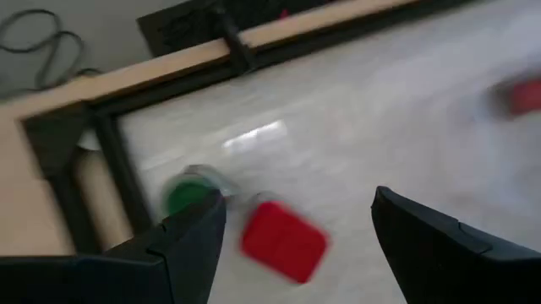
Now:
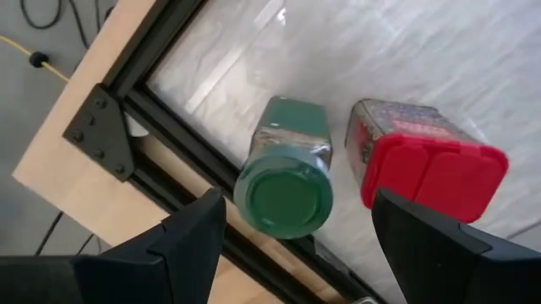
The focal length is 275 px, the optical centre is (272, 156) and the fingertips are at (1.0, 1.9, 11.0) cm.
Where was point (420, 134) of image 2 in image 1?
[286, 208]
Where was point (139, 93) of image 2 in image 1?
[111, 121]
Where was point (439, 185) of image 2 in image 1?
[288, 247]
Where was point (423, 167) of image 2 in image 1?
[281, 232]
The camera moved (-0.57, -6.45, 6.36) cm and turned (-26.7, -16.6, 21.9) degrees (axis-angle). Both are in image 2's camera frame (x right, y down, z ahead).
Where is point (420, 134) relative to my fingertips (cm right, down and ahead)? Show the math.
Match in image 1: (286, 208)
Lens distortion: small
Without the rotation = (286, 208) rotated by (26.7, 16.6, -21.9) degrees = (365, 52)
Shift in y = 52 - 134 = -82 px
Pixels from centre = 52 - 156 = -104 px
Depth = (focal length · move down - pixels from centre · move ahead) / shift = (275 · (-6.45) - (-104) · 6.36) / (-82) = (-1773.75 - (-661.44)) / (-82) = -1112.31 / (-82) = 13.6 cm
Right of the camera = (x - centre x) · depth / focal length = (420 - 272) · 13.6 / 275 = 7.3 cm
Down from the camera = (y - centre y) · depth / focal length = (134 - 156) · 13.6 / 275 = -1.1 cm
From the fingertips = (right, down, depth) - fingertips = (7.3, -1.1, 13.6) - (1.0, 1.9, 11.0) = (6.3, -3.0, 2.6) cm
Is that point where the fingertips would close? no
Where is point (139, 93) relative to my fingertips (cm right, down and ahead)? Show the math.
Match in image 1: (111, 121)
Lens distortion: small
Without the rotation = (111, 121) rotated by (26.7, 16.6, -21.9) degrees = (166, 42)
Shift in y = 42 - 93 = -51 px
Pixels from centre = 42 - 156 = -114 px
Depth = (focal length · move down - pixels from centre · move ahead) / shift = (275 · (-6.45) - (-114) · 6.36) / (-51) = (-1773.75 - (-725.04)) / (-51) = -1048.71 / (-51) = 20.6 cm
Right of the camera = (x - centre x) · depth / focal length = (139 - 272) · 20.6 / 275 = -10.0 cm
Down from the camera = (y - centre y) · depth / focal length = (93 - 156) · 20.6 / 275 = -4.7 cm
From the fingertips = (right, down, depth) - fingertips = (-10.0, -4.7, 20.6) - (1.0, 1.9, 11.0) = (-11.0, -6.6, 9.6) cm
Is that point where the fingertips would close? no
